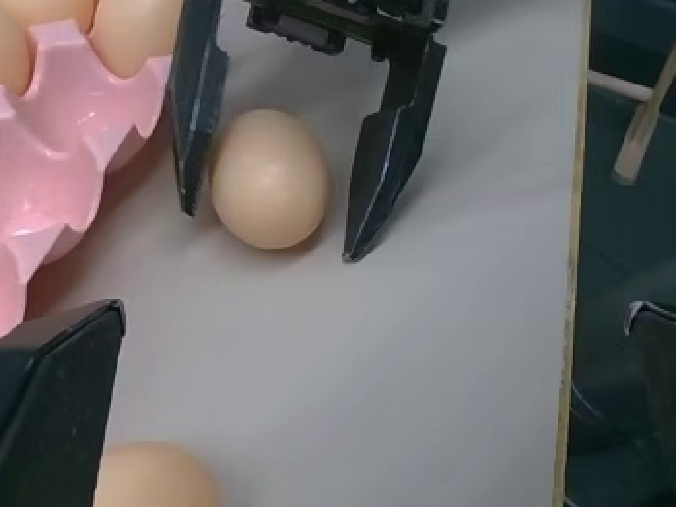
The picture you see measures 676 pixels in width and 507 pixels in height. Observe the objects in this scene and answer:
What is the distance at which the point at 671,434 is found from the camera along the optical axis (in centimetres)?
9.4

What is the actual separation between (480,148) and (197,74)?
110mm

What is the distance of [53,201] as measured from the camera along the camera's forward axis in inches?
9.22

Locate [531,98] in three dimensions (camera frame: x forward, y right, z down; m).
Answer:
(0.306, 0.076, -0.061)

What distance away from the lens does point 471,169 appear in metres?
0.277

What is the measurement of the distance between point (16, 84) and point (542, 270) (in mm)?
182

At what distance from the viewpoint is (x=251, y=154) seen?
23.3 centimetres

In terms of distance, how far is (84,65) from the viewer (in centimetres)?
26.2

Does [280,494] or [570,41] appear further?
[570,41]

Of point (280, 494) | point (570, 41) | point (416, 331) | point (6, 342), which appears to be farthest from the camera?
point (570, 41)

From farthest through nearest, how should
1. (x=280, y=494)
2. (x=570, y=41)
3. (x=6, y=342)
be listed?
(x=570, y=41)
(x=280, y=494)
(x=6, y=342)

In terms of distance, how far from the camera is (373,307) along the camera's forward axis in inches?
9.28

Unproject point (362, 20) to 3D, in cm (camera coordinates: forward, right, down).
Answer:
(23.9, 0.7, -7.2)

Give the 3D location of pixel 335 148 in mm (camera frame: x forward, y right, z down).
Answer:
(281, -1, -38)

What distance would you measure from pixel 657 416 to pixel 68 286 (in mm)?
184

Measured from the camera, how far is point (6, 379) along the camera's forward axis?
0.070 m

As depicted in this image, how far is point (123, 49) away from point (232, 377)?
0.407 ft

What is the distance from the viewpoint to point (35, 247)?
0.658ft

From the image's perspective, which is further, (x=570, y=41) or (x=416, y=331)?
(x=570, y=41)

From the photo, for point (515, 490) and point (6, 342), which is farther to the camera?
point (515, 490)

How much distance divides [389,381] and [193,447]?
58 mm

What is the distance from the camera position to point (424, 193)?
0.882ft

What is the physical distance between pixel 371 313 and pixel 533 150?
0.098 meters
